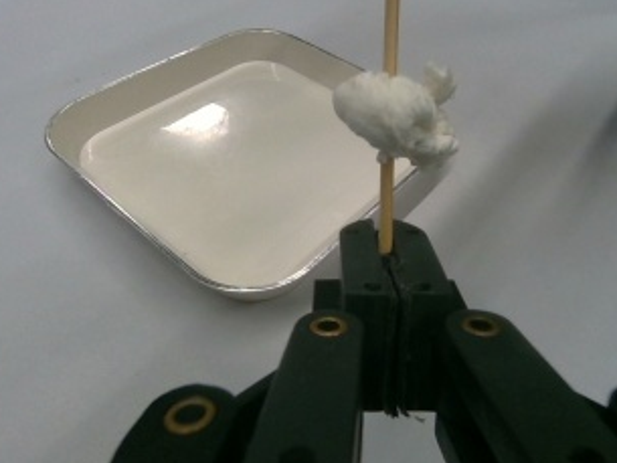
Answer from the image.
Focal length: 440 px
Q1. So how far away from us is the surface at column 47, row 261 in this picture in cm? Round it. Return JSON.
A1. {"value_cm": 18}

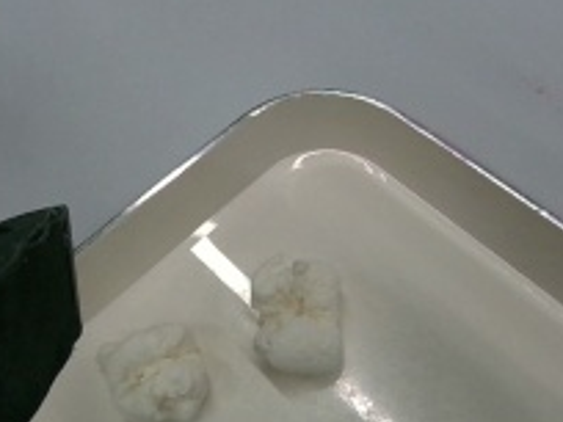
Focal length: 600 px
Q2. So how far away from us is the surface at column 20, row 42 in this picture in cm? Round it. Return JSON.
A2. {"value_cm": 21}

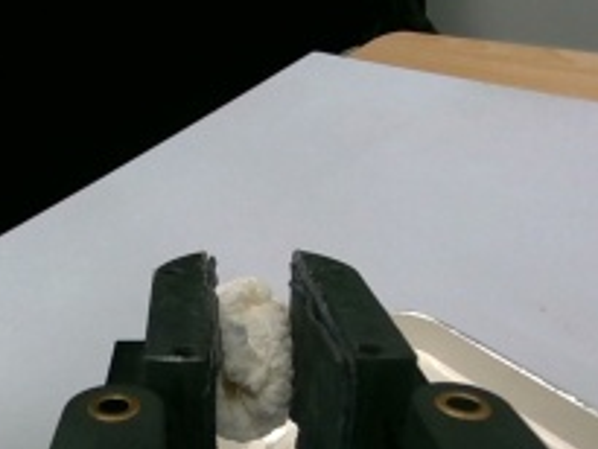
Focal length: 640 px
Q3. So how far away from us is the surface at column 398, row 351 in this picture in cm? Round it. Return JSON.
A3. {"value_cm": 7}

